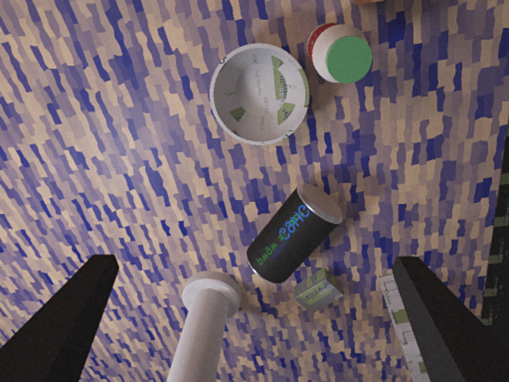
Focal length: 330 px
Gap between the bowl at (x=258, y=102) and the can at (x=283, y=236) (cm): 6.5 cm
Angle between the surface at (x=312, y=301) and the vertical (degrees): 90°
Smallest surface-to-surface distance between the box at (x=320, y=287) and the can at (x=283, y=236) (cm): 4.7 cm
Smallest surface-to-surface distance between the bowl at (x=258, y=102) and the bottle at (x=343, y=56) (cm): 1.0 cm
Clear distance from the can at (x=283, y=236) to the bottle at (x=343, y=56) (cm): 12.8 cm
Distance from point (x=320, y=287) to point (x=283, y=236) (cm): 13.0 cm
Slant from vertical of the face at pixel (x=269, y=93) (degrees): 90°
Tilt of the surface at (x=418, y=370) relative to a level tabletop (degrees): 0°
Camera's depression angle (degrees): 62°
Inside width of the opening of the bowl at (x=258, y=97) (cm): 9.2 cm
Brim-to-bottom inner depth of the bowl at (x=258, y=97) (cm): 3.6 cm
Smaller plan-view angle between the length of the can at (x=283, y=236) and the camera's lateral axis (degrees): 58°
